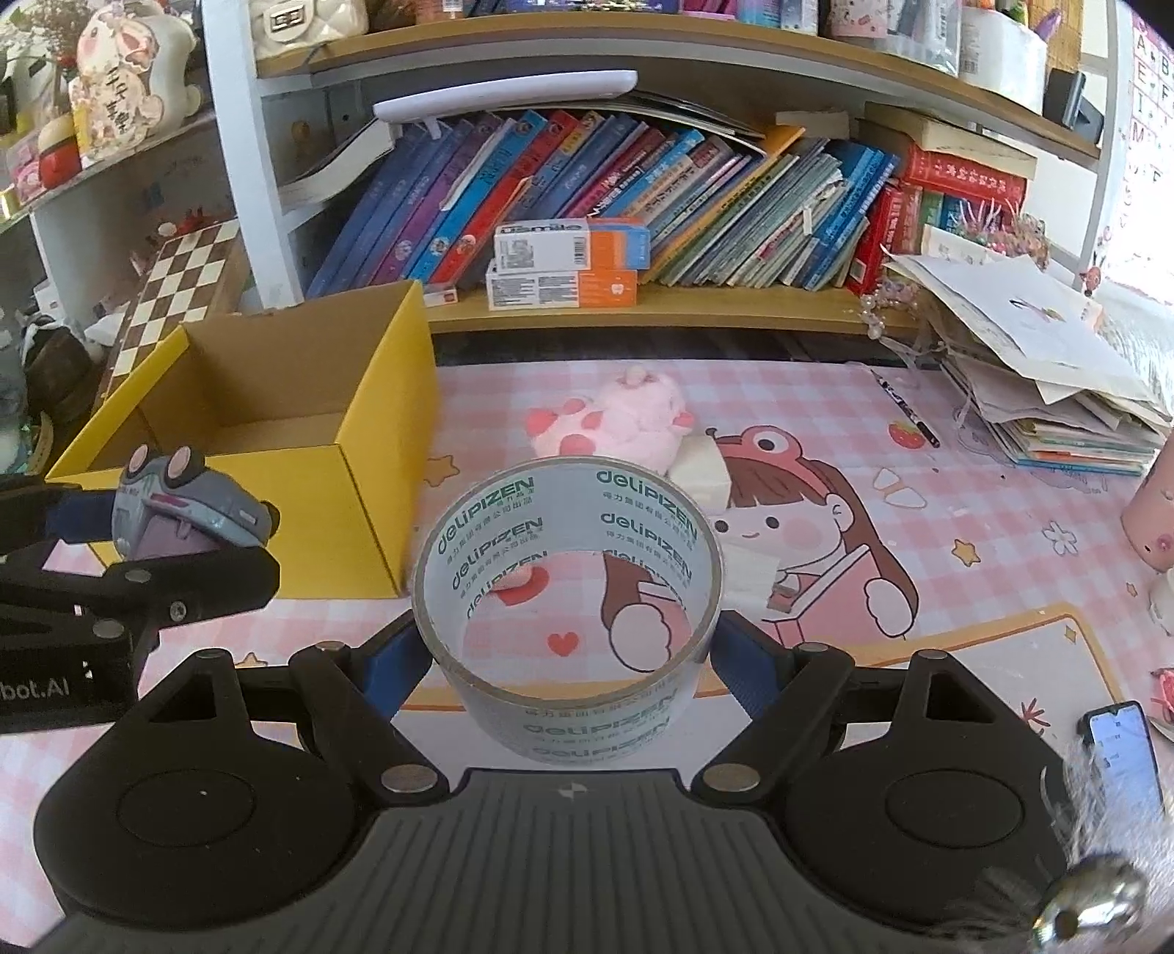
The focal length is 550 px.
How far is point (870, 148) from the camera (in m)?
0.450
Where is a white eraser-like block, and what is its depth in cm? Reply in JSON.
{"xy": [698, 472], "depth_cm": 34.9}
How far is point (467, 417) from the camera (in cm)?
45.4
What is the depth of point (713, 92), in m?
0.533
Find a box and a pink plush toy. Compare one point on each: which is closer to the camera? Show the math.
Box: at (609, 286), depth ≈ 50.0 cm
Pink plush toy: at (637, 422), depth ≈ 32.6 cm
Depths: 32.6 < 50.0
Closer: pink plush toy
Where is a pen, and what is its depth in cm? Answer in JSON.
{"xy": [882, 382], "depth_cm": 48.0}
